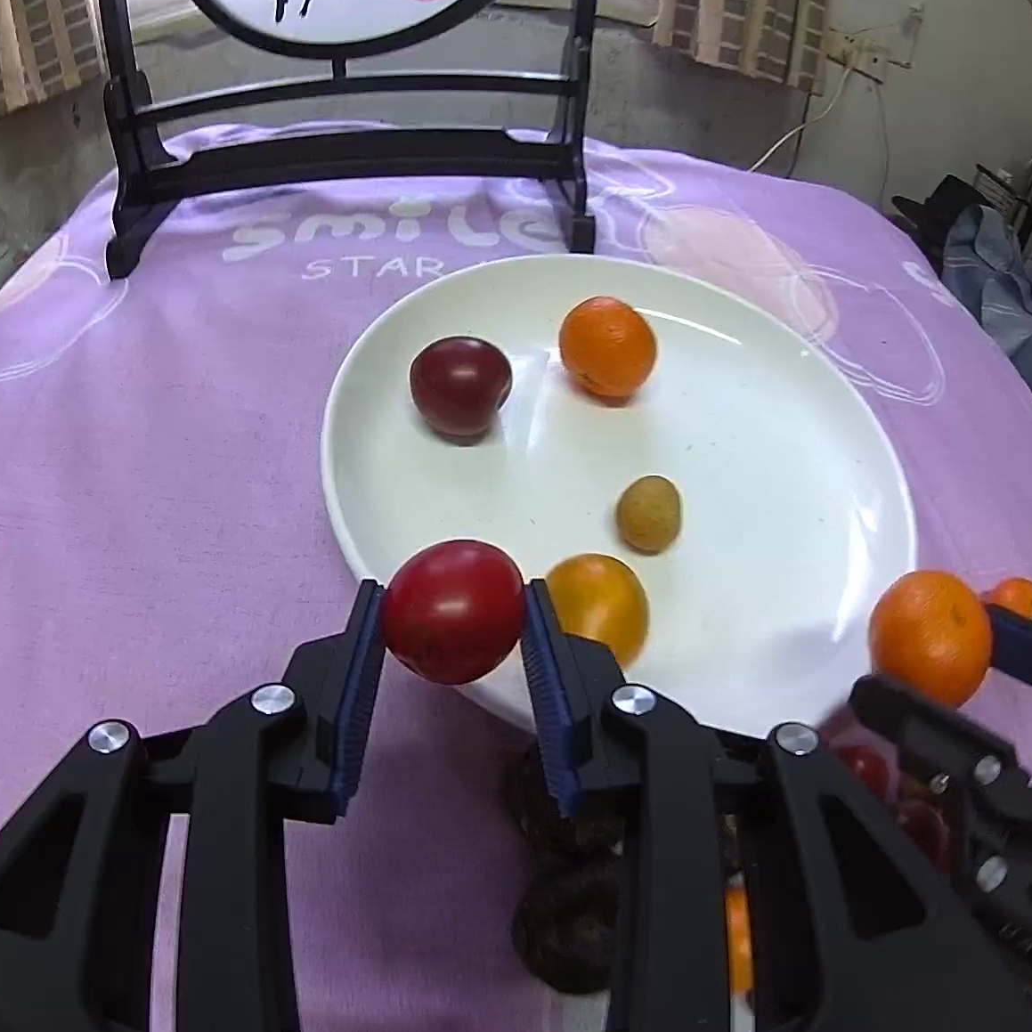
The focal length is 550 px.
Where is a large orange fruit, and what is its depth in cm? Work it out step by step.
Location: (604, 340)
Endpoints: (570, 310), (642, 382)
Span in pixels = sqrt((642 - 570)**2 + (382 - 310)**2) = 102 px
Physical span ~ 4.4 cm
Distance = focal length * physical span / span in pixels = 550 * 4.4 / 102 = 23.7 cm
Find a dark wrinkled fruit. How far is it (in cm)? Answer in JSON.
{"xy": [564, 922], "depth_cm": 10.7}
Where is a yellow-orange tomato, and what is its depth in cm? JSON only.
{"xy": [599, 601], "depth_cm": 14.5}
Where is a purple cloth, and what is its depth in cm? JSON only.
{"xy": [90, 524], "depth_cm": 19.9}
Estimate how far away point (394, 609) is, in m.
0.108
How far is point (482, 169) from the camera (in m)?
0.367
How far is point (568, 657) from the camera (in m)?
0.091
